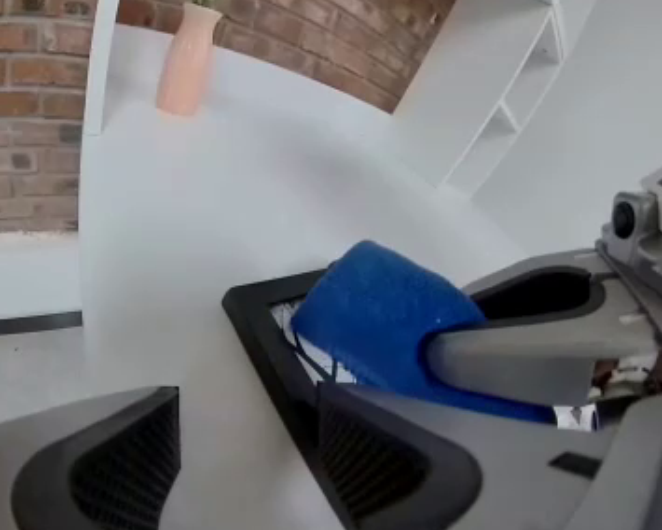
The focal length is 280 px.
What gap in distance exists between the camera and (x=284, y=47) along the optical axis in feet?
1.619

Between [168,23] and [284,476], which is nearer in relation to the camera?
[284,476]

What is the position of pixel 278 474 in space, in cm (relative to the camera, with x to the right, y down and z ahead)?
(-1.6, 8.5, 10.0)

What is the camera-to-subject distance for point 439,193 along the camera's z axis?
0.642m

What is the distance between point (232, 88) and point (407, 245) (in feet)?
1.302

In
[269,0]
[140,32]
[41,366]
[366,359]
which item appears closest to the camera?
[366,359]

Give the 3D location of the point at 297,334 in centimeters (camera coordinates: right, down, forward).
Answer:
(-1.6, 3.6, 14.3)

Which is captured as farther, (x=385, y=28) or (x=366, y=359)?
(x=385, y=28)

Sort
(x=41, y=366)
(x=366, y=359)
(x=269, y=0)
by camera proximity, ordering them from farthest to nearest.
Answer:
1. (x=41, y=366)
2. (x=269, y=0)
3. (x=366, y=359)

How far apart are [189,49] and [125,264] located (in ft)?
0.894

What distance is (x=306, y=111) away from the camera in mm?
555

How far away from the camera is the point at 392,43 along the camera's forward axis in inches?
25.42

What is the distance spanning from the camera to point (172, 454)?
3.58 inches

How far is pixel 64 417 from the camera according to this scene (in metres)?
0.054

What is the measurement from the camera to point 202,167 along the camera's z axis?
0.220 metres

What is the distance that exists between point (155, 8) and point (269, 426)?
57.6 cm

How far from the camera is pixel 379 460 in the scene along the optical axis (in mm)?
77

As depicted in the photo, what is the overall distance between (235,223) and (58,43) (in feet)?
1.528

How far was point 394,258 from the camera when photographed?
0.152 metres

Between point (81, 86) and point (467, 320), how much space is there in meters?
0.601

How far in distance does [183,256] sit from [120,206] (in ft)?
0.189

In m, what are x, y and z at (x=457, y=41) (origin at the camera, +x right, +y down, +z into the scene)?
(0.340, -0.517, 0.575)

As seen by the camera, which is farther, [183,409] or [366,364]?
[366,364]
